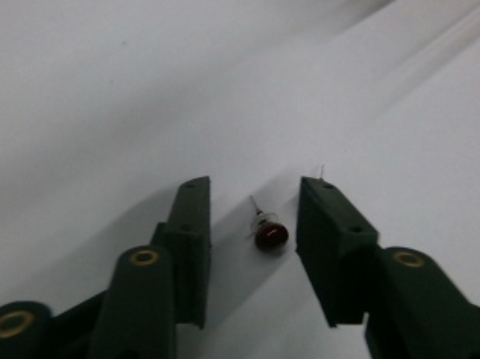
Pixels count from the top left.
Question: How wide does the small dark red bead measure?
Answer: 0.5 inches

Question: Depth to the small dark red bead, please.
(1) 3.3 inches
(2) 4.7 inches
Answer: 2

